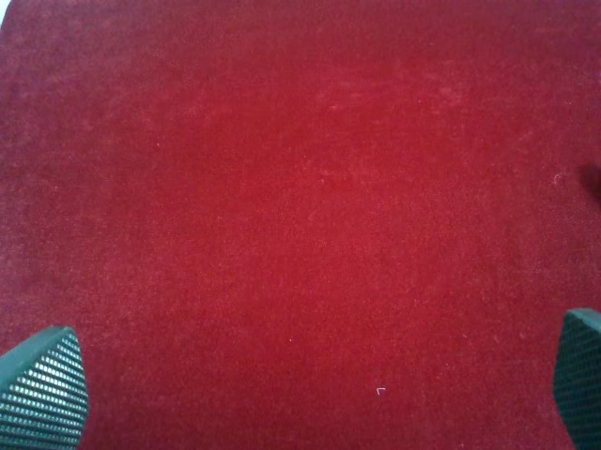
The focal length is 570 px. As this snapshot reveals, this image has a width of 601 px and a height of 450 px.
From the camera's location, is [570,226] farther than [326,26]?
No

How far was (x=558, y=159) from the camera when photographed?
0.45m

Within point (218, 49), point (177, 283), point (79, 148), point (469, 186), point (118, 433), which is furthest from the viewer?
point (218, 49)

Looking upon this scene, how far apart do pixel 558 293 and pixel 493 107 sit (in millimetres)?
173

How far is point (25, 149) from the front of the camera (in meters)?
0.48

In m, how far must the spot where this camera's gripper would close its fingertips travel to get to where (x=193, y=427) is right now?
0.26

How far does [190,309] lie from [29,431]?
29.6cm

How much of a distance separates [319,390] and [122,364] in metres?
0.13

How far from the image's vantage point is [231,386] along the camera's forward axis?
1.184 feet

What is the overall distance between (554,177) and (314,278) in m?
0.20

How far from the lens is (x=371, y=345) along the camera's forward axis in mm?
372

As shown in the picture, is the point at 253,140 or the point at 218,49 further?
the point at 218,49

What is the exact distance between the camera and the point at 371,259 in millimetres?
407

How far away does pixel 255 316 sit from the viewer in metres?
0.39

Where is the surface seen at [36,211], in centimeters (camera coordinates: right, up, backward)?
(-20.4, 1.1, -44.0)

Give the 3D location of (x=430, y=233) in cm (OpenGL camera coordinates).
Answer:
(9.2, -0.5, -41.6)

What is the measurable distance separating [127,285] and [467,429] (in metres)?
0.24

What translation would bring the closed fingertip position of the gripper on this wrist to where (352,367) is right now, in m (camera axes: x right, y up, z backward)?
(0.028, -0.062, -0.244)

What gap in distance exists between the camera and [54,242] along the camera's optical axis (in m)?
0.42

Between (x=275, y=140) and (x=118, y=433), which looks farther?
(x=275, y=140)

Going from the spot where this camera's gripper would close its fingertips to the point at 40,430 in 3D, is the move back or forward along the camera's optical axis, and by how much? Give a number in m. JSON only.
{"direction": "back", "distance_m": 0.018}

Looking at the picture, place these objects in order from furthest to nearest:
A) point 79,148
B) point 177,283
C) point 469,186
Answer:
point 79,148
point 469,186
point 177,283

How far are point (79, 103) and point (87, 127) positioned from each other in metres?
0.03

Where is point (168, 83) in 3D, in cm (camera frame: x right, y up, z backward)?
(-12.0, 12.7, -51.2)

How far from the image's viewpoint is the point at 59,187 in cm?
45.2

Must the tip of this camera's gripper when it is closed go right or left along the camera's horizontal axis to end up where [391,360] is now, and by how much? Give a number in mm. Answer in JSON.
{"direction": "right", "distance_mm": 52}

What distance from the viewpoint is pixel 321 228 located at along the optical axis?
423 millimetres
